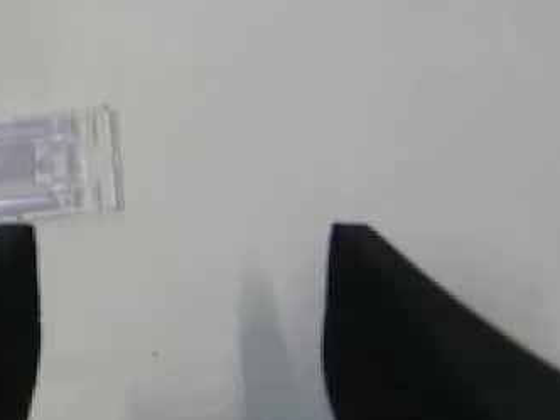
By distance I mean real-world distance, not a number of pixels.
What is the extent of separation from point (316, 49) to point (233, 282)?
0.318 feet

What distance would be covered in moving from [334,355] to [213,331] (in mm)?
178

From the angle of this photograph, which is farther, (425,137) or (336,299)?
(425,137)

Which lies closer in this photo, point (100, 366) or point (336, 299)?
point (336, 299)

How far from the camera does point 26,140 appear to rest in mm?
298

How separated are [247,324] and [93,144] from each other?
8.6cm

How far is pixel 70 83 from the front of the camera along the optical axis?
1.001 feet

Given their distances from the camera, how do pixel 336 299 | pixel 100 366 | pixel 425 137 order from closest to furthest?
pixel 336 299 < pixel 100 366 < pixel 425 137

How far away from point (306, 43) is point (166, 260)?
4.00 inches

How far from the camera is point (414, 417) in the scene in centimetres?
9.0

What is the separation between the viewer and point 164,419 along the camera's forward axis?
28.4 cm

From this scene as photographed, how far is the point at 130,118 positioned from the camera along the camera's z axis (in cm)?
30.6

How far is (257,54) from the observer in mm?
318

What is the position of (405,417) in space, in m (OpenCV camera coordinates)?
(0.013, 0.022, 0.093)

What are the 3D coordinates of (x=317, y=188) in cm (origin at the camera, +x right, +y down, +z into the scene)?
(1.4, -0.8, 31.0)

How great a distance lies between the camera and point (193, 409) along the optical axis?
287mm

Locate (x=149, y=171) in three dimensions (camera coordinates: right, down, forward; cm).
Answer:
(-4.8, -1.4, 30.2)

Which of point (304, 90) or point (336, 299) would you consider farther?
point (304, 90)

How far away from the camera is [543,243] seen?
1.043ft

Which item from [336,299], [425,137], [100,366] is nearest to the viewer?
[336,299]

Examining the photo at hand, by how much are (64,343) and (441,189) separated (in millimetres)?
147

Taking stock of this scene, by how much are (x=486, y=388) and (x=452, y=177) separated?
0.244 metres

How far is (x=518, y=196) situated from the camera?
0.321 metres
